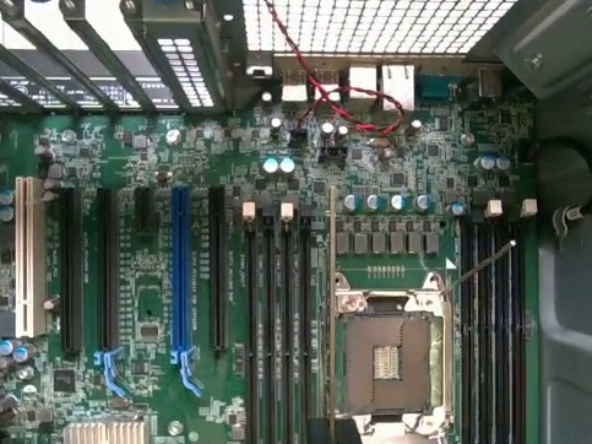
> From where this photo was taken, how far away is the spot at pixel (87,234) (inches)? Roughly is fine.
11 inches.
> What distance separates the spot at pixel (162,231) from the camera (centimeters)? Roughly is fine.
28 centimeters.
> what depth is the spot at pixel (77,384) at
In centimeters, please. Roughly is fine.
27 centimeters.
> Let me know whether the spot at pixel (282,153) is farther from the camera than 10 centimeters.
Yes.
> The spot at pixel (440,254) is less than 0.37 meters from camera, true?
Yes.
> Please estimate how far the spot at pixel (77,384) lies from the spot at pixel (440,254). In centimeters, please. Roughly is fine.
22 centimeters.
